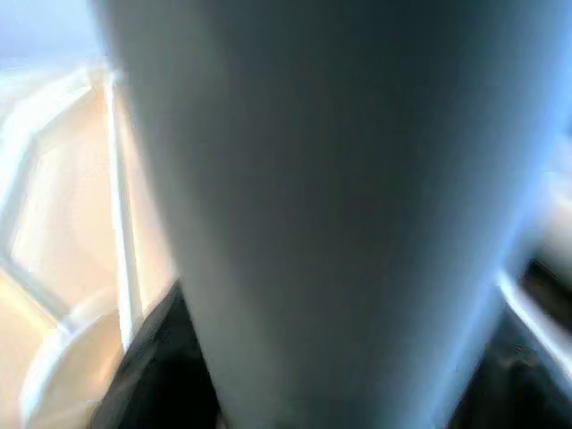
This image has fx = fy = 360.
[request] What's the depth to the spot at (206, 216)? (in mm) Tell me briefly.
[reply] Around 57 mm.
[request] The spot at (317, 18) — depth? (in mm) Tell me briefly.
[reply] Roughly 43 mm.
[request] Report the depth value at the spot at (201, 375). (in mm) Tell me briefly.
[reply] I'd estimate 65 mm.
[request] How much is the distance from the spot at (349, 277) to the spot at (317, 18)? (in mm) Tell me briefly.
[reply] Around 35 mm, point to point.
